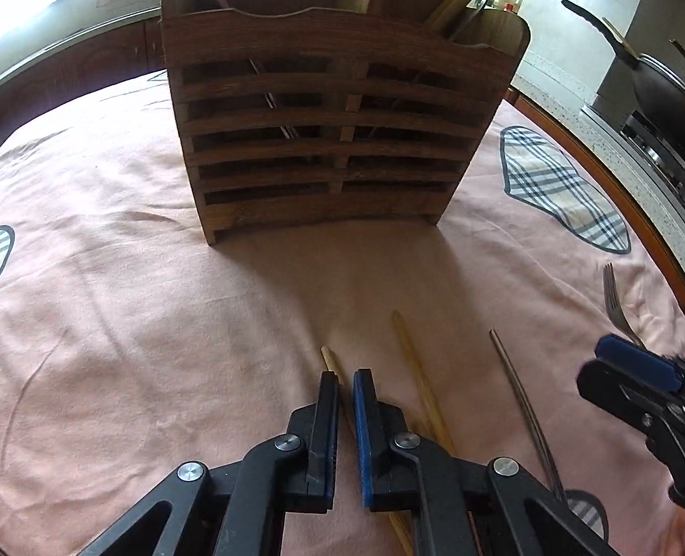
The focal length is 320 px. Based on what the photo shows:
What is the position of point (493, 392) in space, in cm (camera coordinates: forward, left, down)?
(15.0, -7.9, 5.9)

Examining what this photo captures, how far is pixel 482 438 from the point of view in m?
0.134

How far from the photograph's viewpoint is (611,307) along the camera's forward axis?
20.3cm

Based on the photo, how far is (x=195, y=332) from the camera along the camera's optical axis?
14.2cm

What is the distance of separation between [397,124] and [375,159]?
0.027m

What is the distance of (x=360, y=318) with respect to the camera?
0.533ft

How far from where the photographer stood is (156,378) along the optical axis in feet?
0.410

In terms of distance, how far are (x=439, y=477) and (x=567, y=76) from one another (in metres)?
1.033

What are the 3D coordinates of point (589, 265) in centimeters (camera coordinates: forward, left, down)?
(22.9, -22.0, -1.5)

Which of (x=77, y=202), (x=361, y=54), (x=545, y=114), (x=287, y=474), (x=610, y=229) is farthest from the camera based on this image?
(x=545, y=114)

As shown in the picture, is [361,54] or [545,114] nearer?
[361,54]

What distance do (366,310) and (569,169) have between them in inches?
14.72

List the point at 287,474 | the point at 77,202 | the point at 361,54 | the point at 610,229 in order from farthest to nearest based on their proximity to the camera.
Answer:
the point at 610,229, the point at 77,202, the point at 361,54, the point at 287,474

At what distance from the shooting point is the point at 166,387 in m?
0.124

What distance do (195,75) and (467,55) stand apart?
114mm

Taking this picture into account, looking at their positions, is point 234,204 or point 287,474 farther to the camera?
point 234,204

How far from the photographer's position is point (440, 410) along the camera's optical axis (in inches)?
5.51

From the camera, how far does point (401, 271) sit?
0.608ft

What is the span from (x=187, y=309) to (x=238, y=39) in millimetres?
124

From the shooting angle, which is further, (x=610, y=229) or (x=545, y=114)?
(x=545, y=114)

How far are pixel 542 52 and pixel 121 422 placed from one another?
1177 millimetres

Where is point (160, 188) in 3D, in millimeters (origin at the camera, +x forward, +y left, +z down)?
(196, 127, -65)

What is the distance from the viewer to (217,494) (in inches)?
2.41
